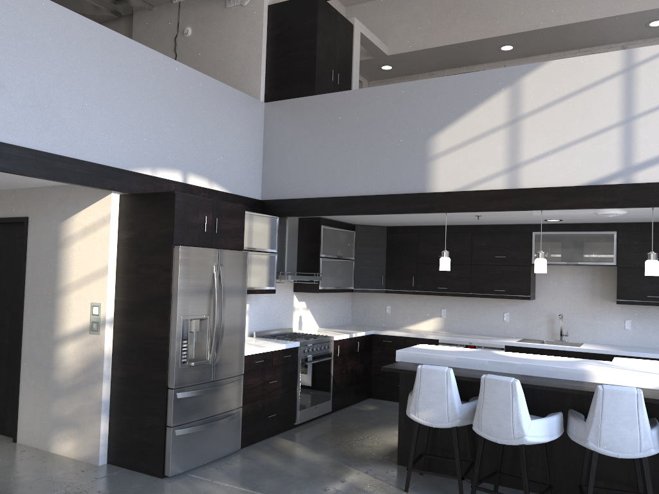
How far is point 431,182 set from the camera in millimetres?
5398

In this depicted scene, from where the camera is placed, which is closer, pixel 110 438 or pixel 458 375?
pixel 458 375

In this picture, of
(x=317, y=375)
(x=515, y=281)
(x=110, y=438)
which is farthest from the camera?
(x=515, y=281)

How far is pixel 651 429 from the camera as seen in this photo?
11.8ft

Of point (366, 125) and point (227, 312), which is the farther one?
point (366, 125)

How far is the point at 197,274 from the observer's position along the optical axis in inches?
178

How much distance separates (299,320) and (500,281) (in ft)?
8.27

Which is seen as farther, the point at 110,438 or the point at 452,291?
the point at 452,291

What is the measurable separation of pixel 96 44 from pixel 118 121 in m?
0.60

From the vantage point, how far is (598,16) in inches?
256

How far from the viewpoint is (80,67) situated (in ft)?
14.2

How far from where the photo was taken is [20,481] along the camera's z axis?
4.17 metres

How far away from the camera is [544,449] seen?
3991 mm

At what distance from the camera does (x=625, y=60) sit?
4640 mm

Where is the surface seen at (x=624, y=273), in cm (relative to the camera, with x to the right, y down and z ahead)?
(328, 19, 634)

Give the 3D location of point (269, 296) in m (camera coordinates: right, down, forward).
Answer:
(-0.69, 0.47, 6.55)

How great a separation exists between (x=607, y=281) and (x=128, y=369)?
5368 millimetres

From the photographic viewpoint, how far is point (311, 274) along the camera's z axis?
687cm

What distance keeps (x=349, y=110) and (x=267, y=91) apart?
1.15 meters

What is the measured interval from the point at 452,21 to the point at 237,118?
3296mm

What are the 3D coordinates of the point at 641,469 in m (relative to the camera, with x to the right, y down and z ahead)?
(2.16, 1.48, 3.94)

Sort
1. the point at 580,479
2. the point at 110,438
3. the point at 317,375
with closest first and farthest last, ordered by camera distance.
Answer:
the point at 580,479, the point at 110,438, the point at 317,375

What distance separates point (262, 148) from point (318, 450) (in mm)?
3272
